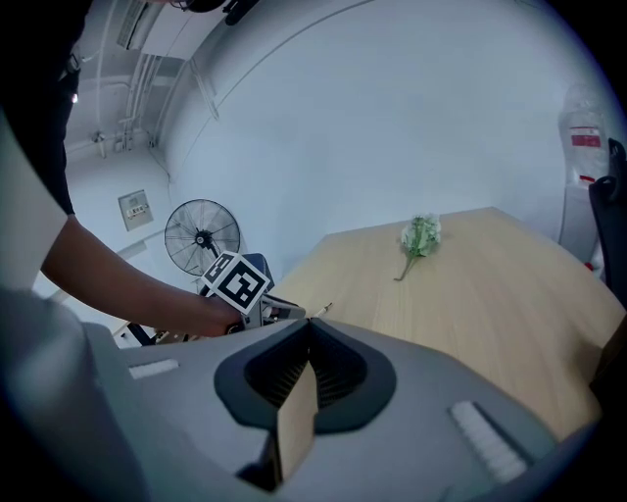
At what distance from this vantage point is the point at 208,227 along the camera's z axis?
1338 mm

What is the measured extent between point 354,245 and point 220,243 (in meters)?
1.375

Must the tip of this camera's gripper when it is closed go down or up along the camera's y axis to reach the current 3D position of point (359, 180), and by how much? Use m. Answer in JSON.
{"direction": "up", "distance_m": 0.420}

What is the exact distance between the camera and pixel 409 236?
1.456ft

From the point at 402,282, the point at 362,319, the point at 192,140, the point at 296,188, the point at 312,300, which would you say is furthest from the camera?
the point at 192,140

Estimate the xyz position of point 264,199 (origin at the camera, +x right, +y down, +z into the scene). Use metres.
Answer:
(-0.356, -0.380, 1.110)

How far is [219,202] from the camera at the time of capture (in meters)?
1.401

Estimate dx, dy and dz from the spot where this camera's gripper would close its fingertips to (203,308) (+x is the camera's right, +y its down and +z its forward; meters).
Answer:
(-0.148, 0.036, 0.074)

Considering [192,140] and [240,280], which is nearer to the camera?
[240,280]

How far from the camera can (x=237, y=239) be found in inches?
56.91

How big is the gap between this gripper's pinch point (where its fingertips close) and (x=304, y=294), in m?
0.352

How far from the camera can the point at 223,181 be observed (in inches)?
49.08

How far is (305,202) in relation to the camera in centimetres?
96.0

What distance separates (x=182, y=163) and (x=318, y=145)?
203.6 centimetres

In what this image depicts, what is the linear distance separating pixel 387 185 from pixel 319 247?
491 mm

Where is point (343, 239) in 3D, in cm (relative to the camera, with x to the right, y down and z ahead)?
(18.2, -4.3, 77.7)

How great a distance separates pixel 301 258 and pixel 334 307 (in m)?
0.846

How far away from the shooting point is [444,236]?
432mm

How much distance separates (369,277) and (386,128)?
72.4cm

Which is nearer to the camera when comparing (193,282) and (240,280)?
(240,280)

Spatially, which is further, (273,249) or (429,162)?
(273,249)

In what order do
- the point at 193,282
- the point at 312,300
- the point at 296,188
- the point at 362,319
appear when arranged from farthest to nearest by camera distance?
the point at 193,282
the point at 296,188
the point at 312,300
the point at 362,319

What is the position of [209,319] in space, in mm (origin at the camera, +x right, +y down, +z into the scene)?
(-146, 104, 180)

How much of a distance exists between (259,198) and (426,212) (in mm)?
1144

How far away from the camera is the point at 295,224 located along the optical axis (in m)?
1.071

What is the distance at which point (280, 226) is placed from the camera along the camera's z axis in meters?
1.150

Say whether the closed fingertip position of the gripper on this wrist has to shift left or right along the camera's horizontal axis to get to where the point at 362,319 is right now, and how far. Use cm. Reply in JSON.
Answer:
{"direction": "right", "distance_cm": 12.1}
